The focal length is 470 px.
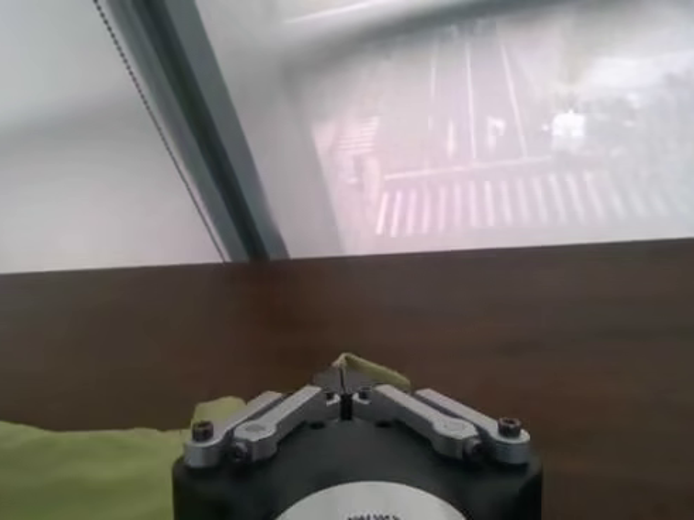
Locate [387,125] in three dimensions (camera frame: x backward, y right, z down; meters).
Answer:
(-0.555, 0.047, -0.159)

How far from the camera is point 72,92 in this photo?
591 mm

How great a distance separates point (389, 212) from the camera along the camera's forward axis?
62.8cm

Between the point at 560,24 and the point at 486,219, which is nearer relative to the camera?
the point at 560,24

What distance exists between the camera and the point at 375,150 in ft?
1.89

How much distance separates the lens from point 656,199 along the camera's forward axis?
21.51 inches

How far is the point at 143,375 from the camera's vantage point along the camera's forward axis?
1.339 ft

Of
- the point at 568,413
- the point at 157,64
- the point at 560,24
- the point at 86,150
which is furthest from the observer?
the point at 86,150

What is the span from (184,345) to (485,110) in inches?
15.83

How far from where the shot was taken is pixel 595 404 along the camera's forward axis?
0.30 meters

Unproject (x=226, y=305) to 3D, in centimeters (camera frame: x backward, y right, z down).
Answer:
(-45.7, -12.0, 4.6)

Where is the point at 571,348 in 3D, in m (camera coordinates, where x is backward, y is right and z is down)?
(-0.337, 0.159, 0.063)

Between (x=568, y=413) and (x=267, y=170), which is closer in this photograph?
(x=568, y=413)

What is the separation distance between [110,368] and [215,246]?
12.13 inches

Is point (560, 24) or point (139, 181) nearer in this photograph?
point (560, 24)

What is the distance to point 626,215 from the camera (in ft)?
1.84

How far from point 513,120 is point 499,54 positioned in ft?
0.24

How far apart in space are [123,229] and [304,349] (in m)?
0.48

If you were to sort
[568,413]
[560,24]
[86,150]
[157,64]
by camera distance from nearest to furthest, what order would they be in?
[568,413] < [560,24] < [157,64] < [86,150]

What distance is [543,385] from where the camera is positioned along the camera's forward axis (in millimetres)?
320

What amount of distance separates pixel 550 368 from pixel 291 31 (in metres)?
0.42

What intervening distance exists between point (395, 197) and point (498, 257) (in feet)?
0.71

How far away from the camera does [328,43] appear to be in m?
0.51
